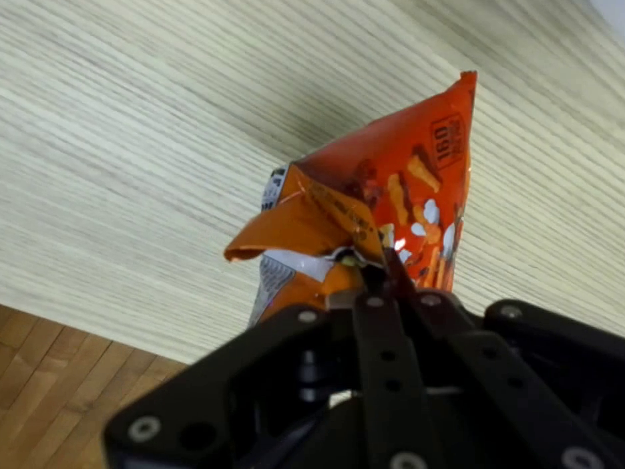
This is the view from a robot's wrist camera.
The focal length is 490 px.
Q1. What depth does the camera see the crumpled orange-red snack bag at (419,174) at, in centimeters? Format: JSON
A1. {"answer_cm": 15.7}

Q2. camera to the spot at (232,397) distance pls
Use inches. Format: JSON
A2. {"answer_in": 3.8}

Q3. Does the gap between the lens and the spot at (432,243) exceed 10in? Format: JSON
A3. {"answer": false}

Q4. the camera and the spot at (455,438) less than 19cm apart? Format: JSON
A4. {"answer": true}

